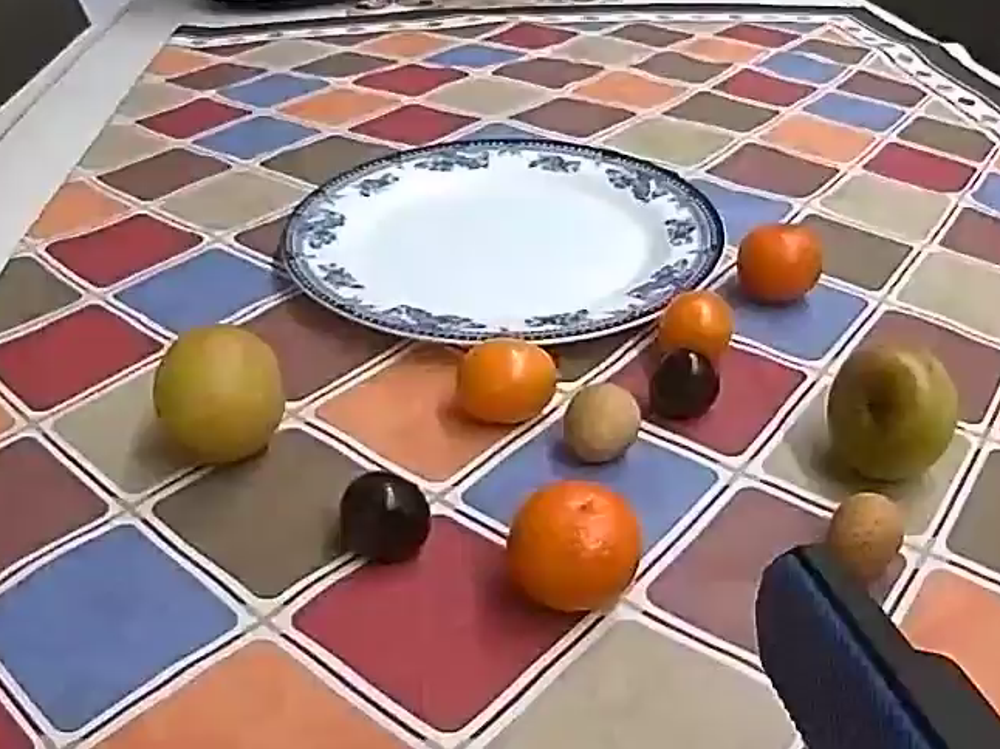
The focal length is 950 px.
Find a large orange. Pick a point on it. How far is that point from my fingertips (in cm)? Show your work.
Where the fingertips would meet: pixel (363, 529), depth ≈ 13.1 cm
Large orange: pixel (578, 539), depth ≈ 25.9 cm
Forward = object depth − fingertip depth = 25.9 − 13.1 = 12.8 cm
Right of the fingertips ≈ 6.1 cm
Down from the fingertips ≈ 3.8 cm
Distance = √(forward² + right² + down²) = √(12.8² + 6.1² + 3.8²) = 14.7 cm
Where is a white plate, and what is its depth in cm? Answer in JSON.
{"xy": [483, 239], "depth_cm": 48.2}
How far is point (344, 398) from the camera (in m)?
0.378
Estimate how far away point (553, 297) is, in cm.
42.5
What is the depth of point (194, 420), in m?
0.326
